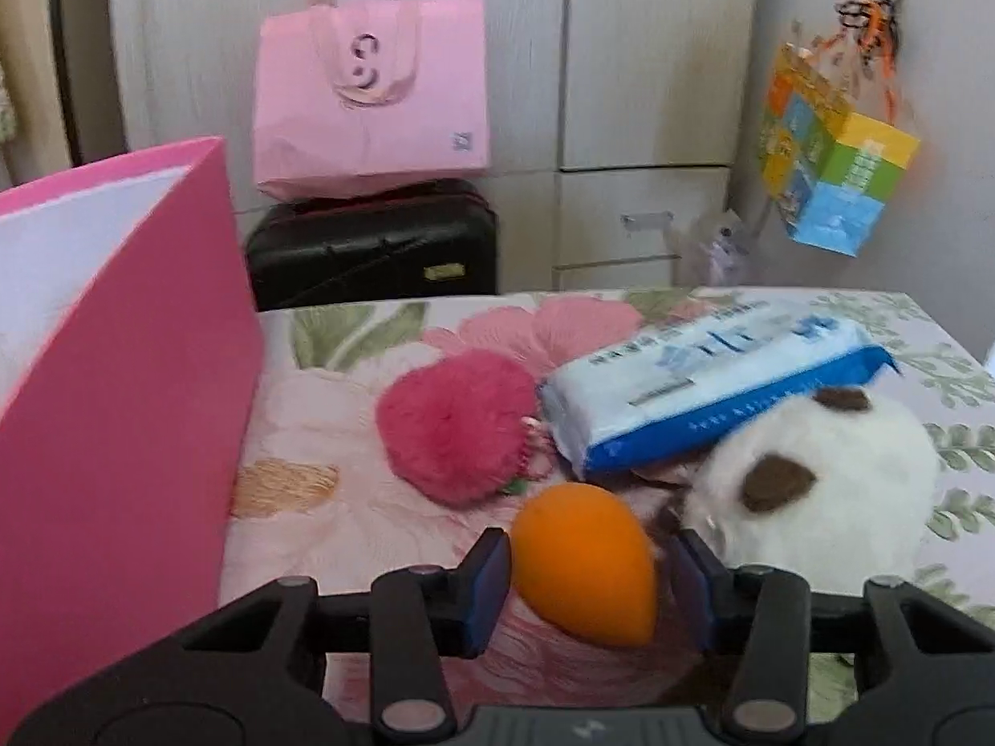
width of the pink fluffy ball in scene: 0.058 metres.
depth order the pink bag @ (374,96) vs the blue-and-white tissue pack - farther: The pink bag.
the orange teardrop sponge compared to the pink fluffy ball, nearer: The orange teardrop sponge.
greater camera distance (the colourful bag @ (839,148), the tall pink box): The colourful bag.
